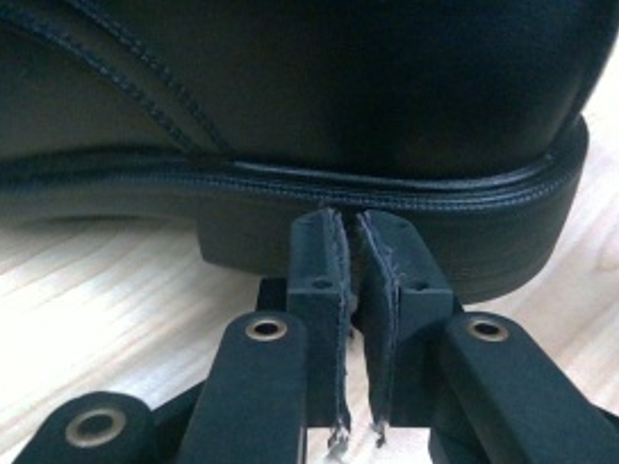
Along the camera's optical axis, how much farther is the spot at pixel (217, 71) than the spot at pixel (335, 249)? Tell me briefly. That's about 28 mm.
How far does the shoe @ (276, 78) lie from the point of view of this shot? Tell me briefly. The camera is 117 mm from the shoe @ (276, 78).
Could you figure out which of the spot at pixel (533, 369) and the spot at pixel (167, 62) is farther away? Tell me briefly. Looks like the spot at pixel (167, 62).
camera to the spot at pixel (319, 151) distance pls
Tell me briefly. Approximately 111 mm.
Is the spot at pixel (212, 319) at less than 300 mm from the camera? Answer yes or no. yes
the depth at the spot at pixel (529, 133)? Tell me briefly. Somewhere near 125 mm.
